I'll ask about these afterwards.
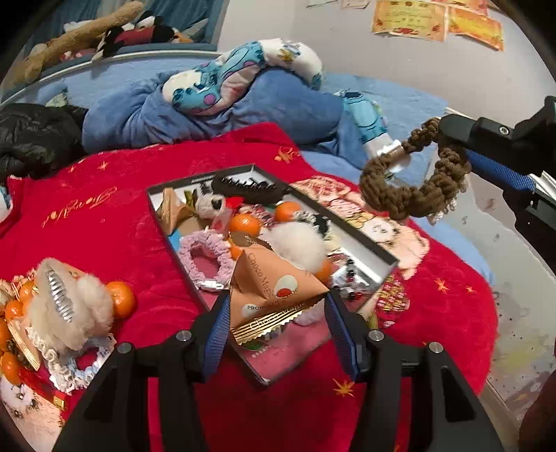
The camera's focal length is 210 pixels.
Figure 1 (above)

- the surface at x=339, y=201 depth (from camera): 39.2 cm
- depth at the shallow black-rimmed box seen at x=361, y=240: 27.0 cm
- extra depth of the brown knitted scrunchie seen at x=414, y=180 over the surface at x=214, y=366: 61.3 cm
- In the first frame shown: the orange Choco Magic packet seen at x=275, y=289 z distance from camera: 9.5 cm
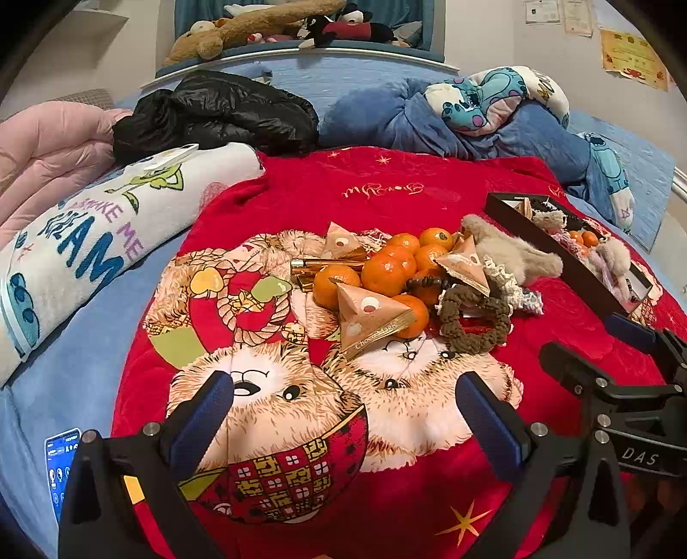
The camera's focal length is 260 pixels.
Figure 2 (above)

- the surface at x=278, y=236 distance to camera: 29.3 cm
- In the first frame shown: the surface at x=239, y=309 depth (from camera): 10.6 cm
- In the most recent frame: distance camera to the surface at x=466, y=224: 25.2 cm
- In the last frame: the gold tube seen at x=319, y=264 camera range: 23.4 cm
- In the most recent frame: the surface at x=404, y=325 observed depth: 18.5 cm
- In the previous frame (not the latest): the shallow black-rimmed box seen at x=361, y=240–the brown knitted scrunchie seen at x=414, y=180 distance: 62.9 cm
